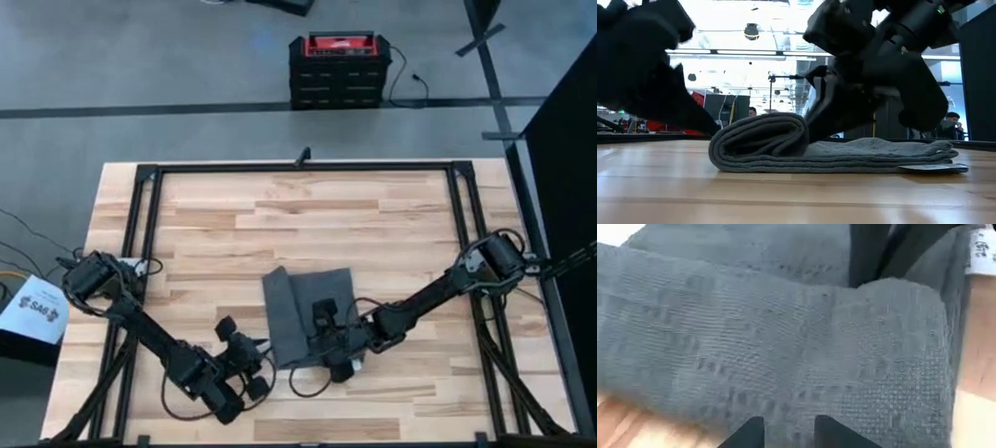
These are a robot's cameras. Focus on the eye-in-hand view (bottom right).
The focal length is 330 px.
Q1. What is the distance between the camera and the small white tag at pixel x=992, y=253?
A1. 22.6 cm or so.

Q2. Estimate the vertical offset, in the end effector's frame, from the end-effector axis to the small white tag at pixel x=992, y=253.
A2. Nudge it 5.9 cm up.

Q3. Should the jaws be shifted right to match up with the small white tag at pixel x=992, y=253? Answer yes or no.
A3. yes

